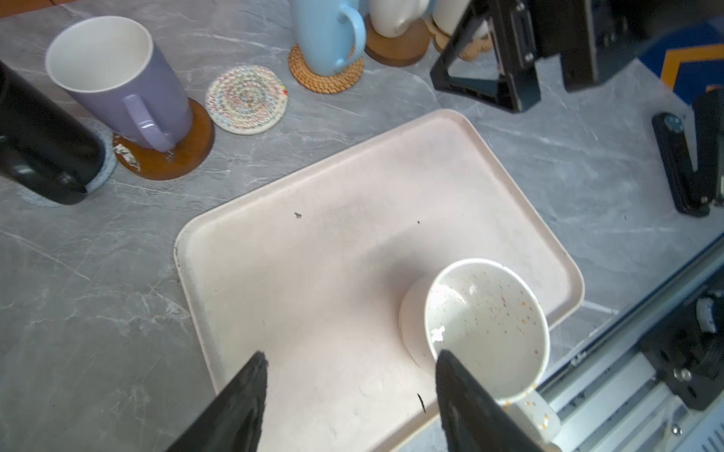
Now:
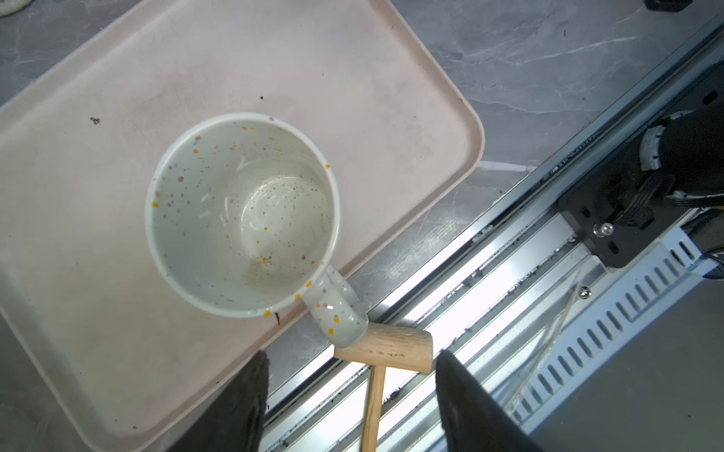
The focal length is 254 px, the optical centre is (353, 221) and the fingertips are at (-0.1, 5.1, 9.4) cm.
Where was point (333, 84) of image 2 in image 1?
[469, 222]
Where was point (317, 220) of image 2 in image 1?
[462, 324]
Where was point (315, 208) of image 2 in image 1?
[459, 313]
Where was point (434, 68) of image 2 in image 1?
[543, 227]
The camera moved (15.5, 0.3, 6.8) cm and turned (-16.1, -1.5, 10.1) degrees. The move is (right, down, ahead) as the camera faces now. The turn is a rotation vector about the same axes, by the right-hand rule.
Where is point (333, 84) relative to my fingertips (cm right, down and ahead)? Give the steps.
In image 1: (469, 222)
Lens distortion: small
Corrected for the turn = (469, 222) rotated by (16.1, 1.5, -10.1) degrees = (475, 126)
Parallax in x = 475 - 333 = 142 px
Pixels from centre = 475 - 353 = 122 px
Depth = (focal length × move right - pixels from centre × move ahead) / parallax = (254 × 15.5 - 122 × 6.8) / 142 = (3937 - 829.6) / 142 = 3107.4 / 142 = 21.9 cm
Right of the camera ≈ -1.7 cm
Down from the camera ≈ -11.0 cm
Offset = (right, down, depth) - fingertips = (-1.7, -11.0, 21.9) - (-0.1, 5.1, 9.4) = (-1.6, -16.1, 12.5) cm
Between the fingers? no
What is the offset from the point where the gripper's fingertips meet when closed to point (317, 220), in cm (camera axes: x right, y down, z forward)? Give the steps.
In image 1: (462, 324)
Lens distortion: small
Corrected for the turn = (462, 324) rotated by (16.1, 1.5, -10.1) degrees = (473, 229)
Parallax in x = 473 - 317 = 156 px
Pixels from centre = 473 - 353 = 120 px
Depth = (focal length × move right - pixels from centre × move ahead) / parallax = (254 × 15.5 - 120 × 6.8) / 156 = (3937 - 816) / 156 = 3121 / 156 = 20.0 cm
Right of the camera = (x - centre x) × depth / focal length = (317 - 353) × 20.0 / 254 = -2.8 cm
Down from the camera = (y - centre y) × depth / focal length = (220 - 221) × 20.0 / 254 = -0.1 cm
Offset = (right, down, depth) - fingertips = (-2.8, -0.1, 20.0) - (-0.1, 5.1, 9.4) = (-2.7, -5.2, 10.6) cm
Between the fingers? no
